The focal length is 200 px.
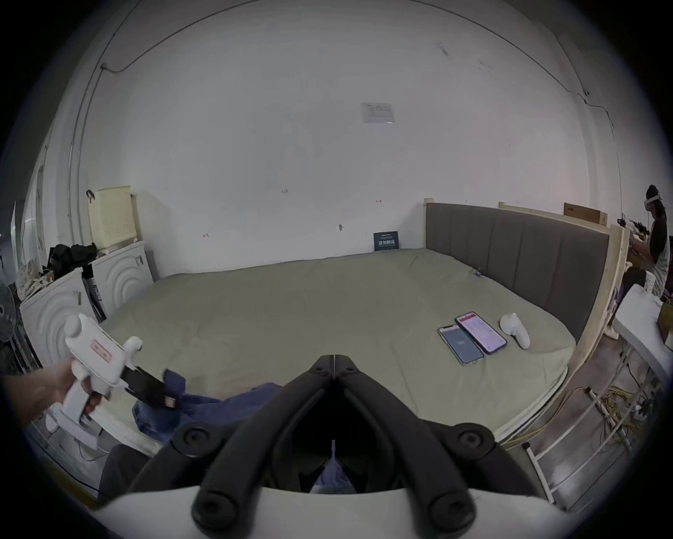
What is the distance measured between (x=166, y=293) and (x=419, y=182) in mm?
1768

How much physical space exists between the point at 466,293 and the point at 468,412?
0.453m

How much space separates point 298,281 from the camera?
933mm

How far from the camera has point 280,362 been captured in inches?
17.17

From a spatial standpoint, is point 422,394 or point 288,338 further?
point 288,338

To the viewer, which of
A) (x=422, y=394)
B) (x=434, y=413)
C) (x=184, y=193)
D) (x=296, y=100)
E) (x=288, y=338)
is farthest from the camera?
(x=184, y=193)

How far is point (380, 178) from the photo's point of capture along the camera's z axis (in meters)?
1.214

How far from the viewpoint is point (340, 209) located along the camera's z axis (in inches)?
49.64

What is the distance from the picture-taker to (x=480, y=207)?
699 millimetres

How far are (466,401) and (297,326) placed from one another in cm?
48.3

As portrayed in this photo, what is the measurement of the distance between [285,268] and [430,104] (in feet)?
5.170

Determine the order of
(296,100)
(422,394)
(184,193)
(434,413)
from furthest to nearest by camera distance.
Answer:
(184,193) → (296,100) → (422,394) → (434,413)

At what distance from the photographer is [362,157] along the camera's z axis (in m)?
1.159

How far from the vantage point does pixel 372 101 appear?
102.5 centimetres

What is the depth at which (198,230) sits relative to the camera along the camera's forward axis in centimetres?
121.2

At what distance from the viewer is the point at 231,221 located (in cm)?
122.0

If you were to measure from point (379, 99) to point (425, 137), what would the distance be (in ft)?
1.377

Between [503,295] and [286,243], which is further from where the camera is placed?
[286,243]

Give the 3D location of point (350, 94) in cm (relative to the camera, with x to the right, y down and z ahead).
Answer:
(9.3, -117.6, 100.2)

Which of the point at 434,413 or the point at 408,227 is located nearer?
the point at 434,413

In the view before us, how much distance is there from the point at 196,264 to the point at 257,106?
1229 mm

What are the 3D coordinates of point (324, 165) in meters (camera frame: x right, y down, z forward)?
(-0.080, -0.668, 1.160)

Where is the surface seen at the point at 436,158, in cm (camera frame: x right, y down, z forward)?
(71.9, -80.3, 117.9)
